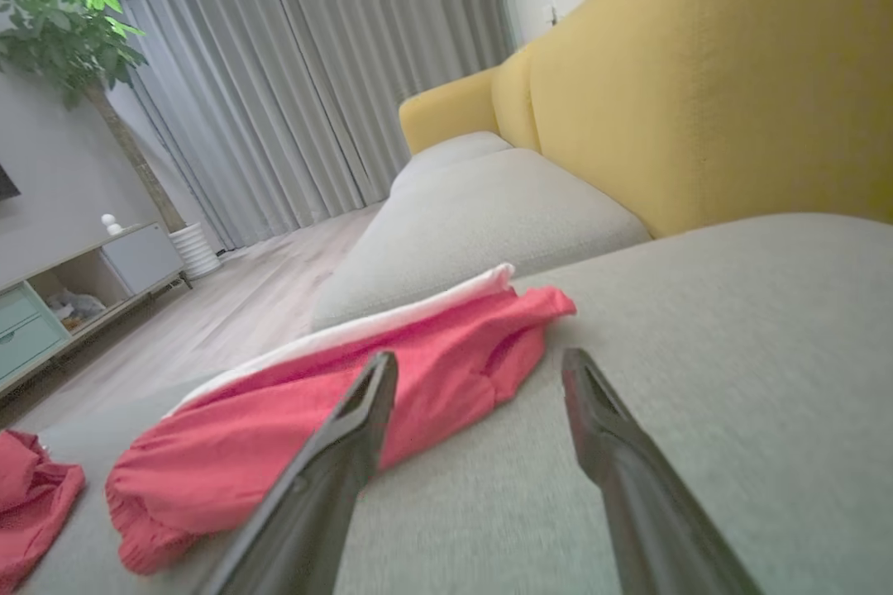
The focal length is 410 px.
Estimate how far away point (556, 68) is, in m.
0.98
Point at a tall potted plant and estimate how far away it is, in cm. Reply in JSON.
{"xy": [64, 42], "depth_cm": 220.8}
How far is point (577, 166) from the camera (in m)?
0.97
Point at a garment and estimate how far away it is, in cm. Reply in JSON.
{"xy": [196, 472], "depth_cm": 22.0}
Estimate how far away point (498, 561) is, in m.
0.17
